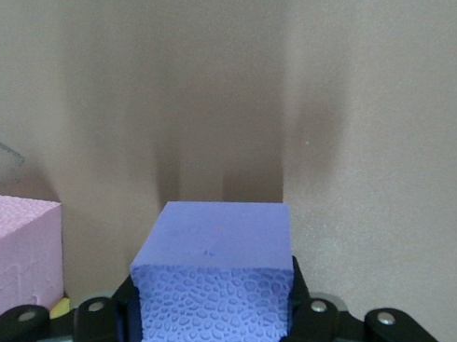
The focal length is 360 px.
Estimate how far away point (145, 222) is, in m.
0.206
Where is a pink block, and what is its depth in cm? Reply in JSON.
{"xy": [1, 243], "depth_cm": 16.5}
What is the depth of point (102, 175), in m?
0.203
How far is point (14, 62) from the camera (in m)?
0.196
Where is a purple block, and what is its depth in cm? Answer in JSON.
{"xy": [213, 265], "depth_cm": 12.2}
